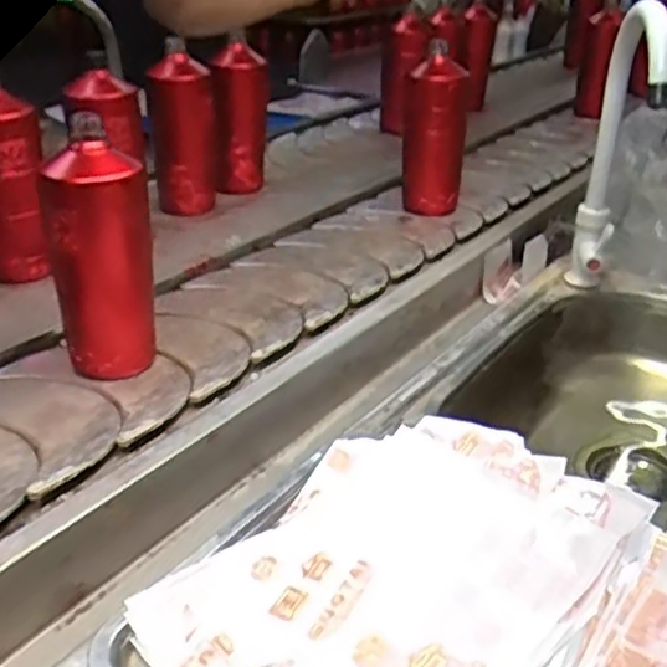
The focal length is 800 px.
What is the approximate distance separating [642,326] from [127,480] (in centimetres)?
66.2

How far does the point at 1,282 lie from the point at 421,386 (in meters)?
0.494

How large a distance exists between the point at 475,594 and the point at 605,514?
113 millimetres

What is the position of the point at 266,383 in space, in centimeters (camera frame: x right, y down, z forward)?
(-5.7, 4.2, 67.4)

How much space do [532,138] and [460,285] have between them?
2.103 ft

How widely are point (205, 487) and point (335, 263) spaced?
38.5 centimetres

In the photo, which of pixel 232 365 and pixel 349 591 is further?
pixel 232 365

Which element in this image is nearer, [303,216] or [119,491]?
[119,491]

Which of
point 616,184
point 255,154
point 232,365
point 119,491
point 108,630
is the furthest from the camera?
point 255,154

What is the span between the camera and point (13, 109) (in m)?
0.817

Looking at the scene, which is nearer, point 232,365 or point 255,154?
point 232,365

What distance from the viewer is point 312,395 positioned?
0.717 metres

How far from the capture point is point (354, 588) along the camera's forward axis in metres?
0.504

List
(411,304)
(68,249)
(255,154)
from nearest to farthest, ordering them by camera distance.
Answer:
(68,249)
(411,304)
(255,154)

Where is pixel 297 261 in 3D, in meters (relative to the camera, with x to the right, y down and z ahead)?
(-0.043, -0.086, 0.949)

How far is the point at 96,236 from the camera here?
2.119ft

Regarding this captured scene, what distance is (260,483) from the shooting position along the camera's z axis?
674 millimetres

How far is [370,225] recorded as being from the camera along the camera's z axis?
106.8 cm

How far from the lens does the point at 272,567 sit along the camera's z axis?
0.520 metres

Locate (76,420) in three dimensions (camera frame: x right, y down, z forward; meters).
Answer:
(-0.209, 0.071, 0.650)

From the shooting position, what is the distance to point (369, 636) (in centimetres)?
47.3

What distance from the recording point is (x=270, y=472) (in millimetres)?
685

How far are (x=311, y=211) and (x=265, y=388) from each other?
0.451 m
